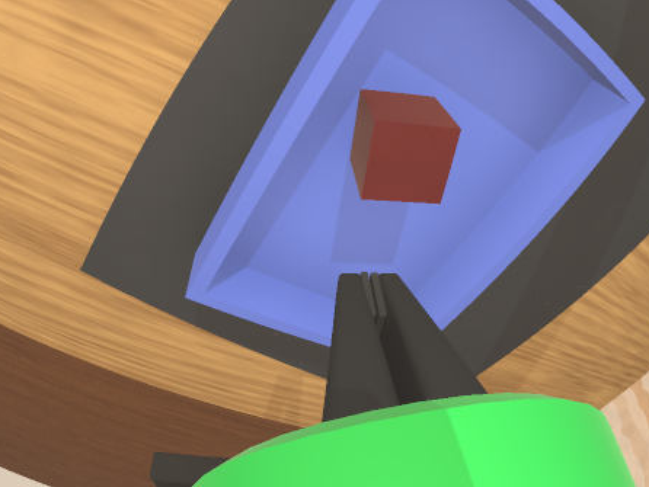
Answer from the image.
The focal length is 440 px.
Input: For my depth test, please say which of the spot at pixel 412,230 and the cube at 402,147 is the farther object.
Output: The more distant is the spot at pixel 412,230.
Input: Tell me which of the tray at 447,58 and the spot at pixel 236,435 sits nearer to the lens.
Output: The tray at 447,58, it seems.
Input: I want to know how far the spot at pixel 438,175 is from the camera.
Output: About 0.171 m from the camera.
